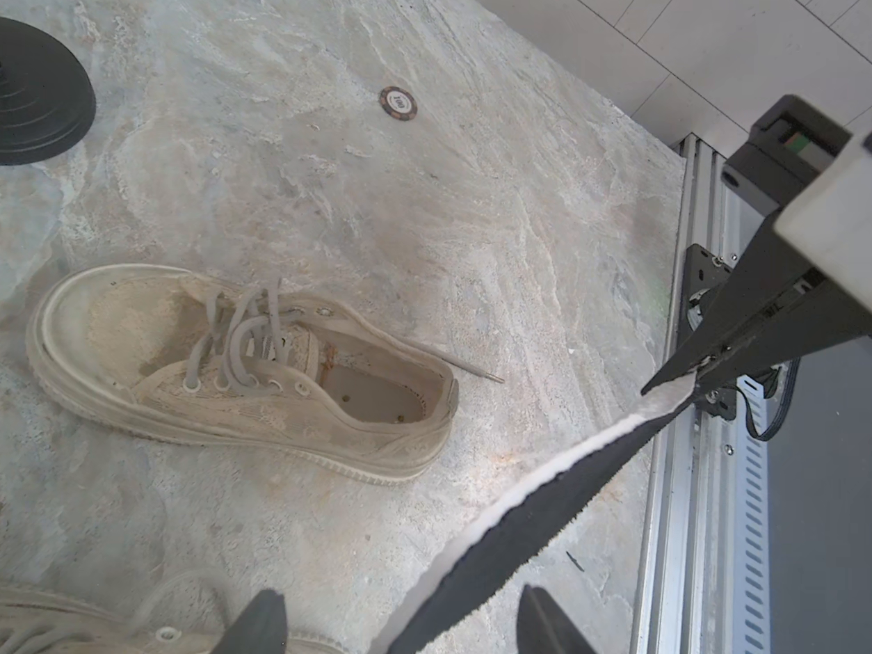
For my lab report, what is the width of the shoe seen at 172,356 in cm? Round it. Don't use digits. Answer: eight centimetres
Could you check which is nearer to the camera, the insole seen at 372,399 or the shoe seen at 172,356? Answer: the shoe
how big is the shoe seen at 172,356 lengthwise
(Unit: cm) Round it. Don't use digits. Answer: twenty-two centimetres
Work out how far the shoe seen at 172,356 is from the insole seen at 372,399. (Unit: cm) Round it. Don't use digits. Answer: twelve centimetres
